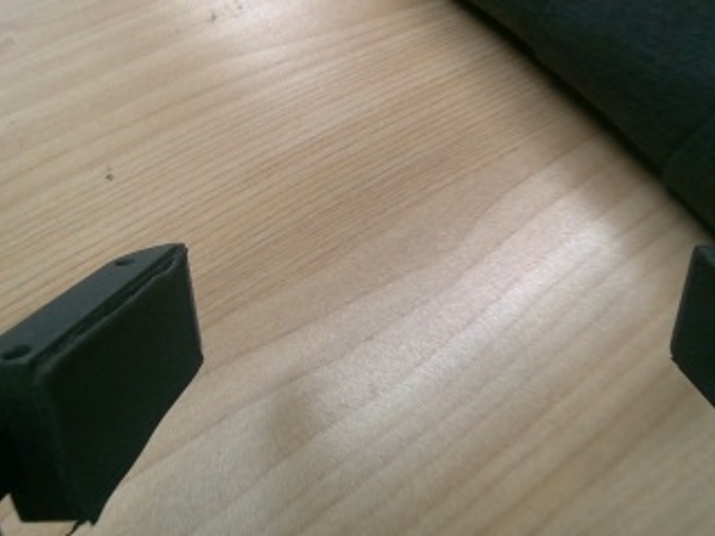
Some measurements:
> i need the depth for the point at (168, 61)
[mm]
Somewhere near 189 millimetres.
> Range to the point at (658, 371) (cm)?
Estimated at 11.2 centimetres.
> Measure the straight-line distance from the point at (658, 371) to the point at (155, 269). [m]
Around 0.114 metres.
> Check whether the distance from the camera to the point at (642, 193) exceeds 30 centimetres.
no
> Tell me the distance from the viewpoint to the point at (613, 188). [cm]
I'd estimate 13.7 centimetres.
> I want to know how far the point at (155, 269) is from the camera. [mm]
It's about 84 millimetres away.
